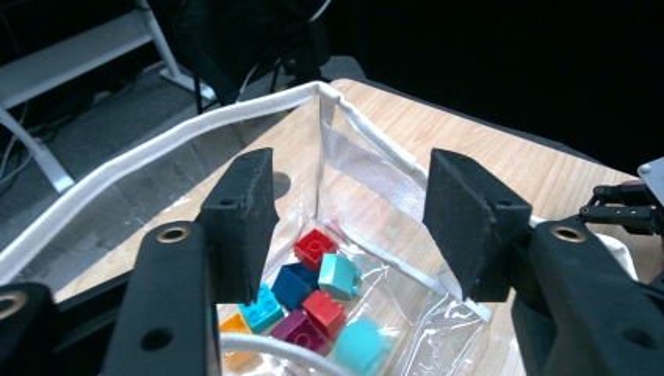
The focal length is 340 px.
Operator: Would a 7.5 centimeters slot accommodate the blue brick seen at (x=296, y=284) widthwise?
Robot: Yes.
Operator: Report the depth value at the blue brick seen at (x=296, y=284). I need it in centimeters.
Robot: 30.9
